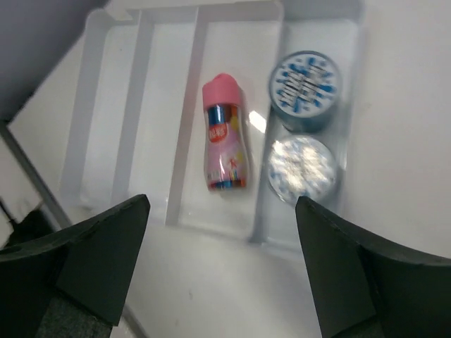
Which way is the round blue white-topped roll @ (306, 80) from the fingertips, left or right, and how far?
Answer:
right: 7.2 cm
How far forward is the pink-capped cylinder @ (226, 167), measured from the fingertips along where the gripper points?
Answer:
10.3 cm
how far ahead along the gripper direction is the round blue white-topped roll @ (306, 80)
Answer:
13.8 cm
